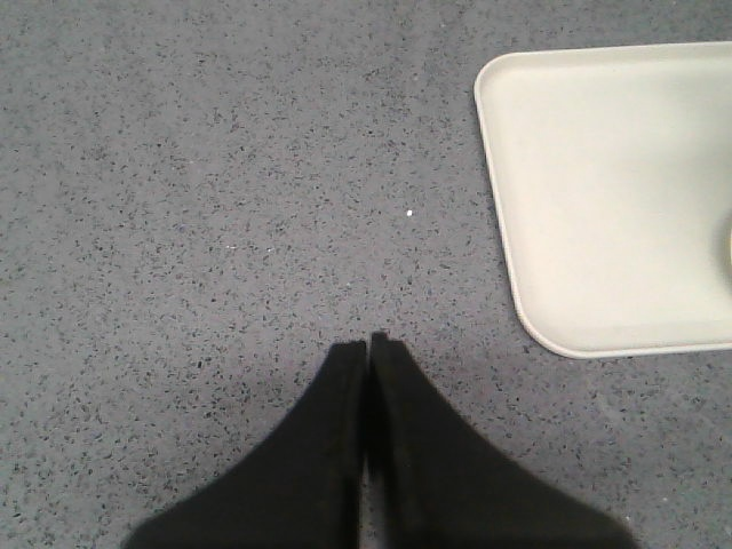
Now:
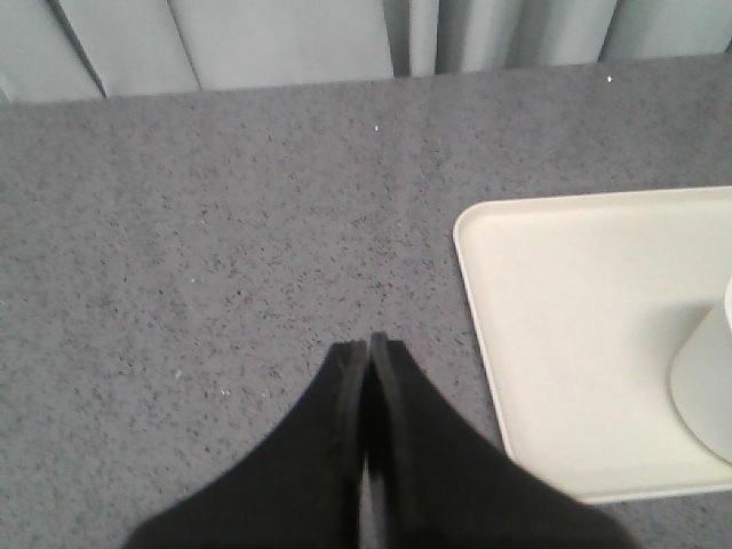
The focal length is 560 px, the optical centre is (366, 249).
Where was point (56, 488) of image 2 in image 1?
[62, 335]
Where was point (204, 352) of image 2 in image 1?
[207, 208]
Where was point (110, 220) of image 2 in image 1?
[101, 68]
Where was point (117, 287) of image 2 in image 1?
[112, 139]
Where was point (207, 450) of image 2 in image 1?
[214, 300]
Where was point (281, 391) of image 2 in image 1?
[288, 247]
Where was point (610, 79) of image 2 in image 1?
out of view
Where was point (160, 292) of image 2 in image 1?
[158, 145]
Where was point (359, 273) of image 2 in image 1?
[370, 131]
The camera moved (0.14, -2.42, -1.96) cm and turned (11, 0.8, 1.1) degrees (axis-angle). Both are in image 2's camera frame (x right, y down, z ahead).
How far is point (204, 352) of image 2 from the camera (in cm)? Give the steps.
In image 1: (207, 208)
Lens distortion: small
With the camera's turn undone = (207, 208) rotated by (-11, -0.8, -1.1) degrees = (198, 319)
Parallax in y = 319 - 352 = -33 px
Pixels from centre = 319 - 249 = 70 px
Depth = (focal length · move down - pixels from centre · move ahead) / parallax = (560 · (-2.42) - 70 · (-1.96)) / (-33) = (-1355.2 - (-137.2)) / (-33) = -1218 / (-33) = 36.9 cm
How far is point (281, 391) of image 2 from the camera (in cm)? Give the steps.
In image 1: (288, 247)
Lens distortion: small
With the camera's turn undone = (288, 247) rotated by (-11, -0.8, -1.1) degrees = (280, 358)
Parallax in y = 358 - 391 = -33 px
Pixels from centre = 358 - 249 = 109 px
Depth = (focal length · move down - pixels from centre · move ahead) / parallax = (560 · (-2.42) - 109 · (-1.96)) / (-33) = (-1355.2 - (-213.64)) / (-33) = -1141.56 / (-33) = 34.6 cm
